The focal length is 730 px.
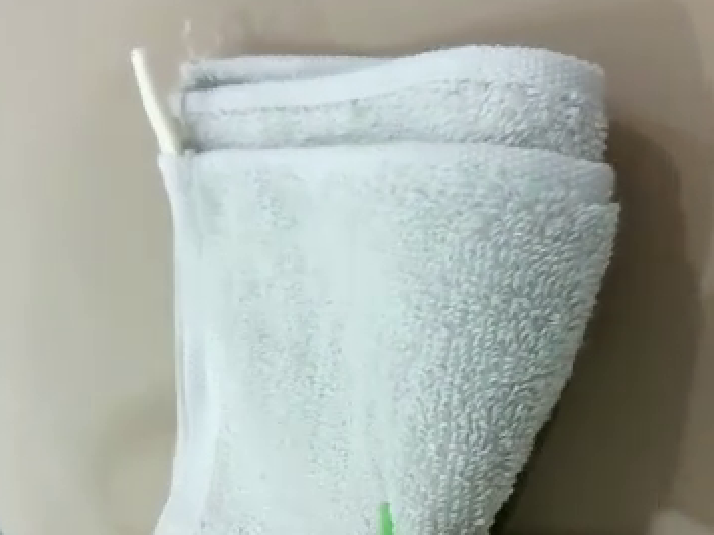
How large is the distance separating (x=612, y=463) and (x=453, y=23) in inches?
4.31

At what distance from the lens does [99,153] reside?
324mm

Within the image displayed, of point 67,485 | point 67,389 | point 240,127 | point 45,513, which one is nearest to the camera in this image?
point 240,127

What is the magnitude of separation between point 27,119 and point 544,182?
0.38 meters

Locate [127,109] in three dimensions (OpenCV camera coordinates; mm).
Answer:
(-98, -68, 298)

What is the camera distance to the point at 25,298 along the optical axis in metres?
0.44

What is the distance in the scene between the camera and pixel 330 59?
0.19m

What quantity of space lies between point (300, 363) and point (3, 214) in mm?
371

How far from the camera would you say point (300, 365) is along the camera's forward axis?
178 mm

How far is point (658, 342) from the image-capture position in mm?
140

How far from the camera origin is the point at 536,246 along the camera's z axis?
122mm

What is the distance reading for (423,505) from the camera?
0.13 metres

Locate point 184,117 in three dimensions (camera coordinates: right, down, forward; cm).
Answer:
(-5.6, -4.9, 22.9)

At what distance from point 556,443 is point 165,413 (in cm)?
19.4

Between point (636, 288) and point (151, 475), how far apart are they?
25.9cm

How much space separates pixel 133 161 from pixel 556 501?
0.22 meters

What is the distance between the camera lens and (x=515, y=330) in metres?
0.13

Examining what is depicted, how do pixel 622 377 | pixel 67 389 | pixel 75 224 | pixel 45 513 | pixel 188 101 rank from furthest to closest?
pixel 45 513 → pixel 67 389 → pixel 75 224 → pixel 188 101 → pixel 622 377

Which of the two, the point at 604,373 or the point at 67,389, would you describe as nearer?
the point at 604,373

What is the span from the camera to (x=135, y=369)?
32.1cm

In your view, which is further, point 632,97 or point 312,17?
point 312,17

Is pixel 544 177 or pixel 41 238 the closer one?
pixel 544 177

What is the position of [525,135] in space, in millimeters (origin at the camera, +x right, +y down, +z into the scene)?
(29, -23, 124)
